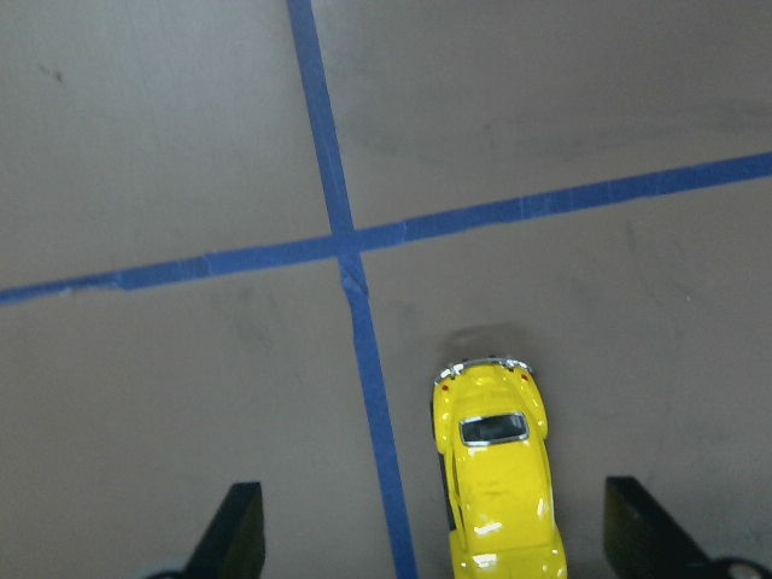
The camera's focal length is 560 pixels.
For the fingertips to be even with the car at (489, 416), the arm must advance 7 cm.
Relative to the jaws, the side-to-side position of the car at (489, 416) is 3 cm to the right.
